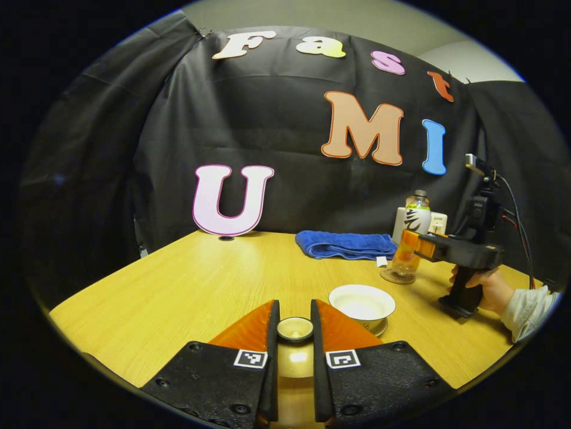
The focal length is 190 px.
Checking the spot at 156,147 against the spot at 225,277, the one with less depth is the spot at 225,277.
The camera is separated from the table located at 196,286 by 27.8 centimetres.
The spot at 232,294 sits 27.5 centimetres from the camera.
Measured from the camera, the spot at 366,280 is 35.1 centimetres away.
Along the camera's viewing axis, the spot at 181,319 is 18.6 centimetres out.
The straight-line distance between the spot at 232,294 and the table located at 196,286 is 6.6 centimetres.
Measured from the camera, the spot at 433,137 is 61.9 centimetres away.
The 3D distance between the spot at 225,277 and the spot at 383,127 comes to 78.9 centimetres.
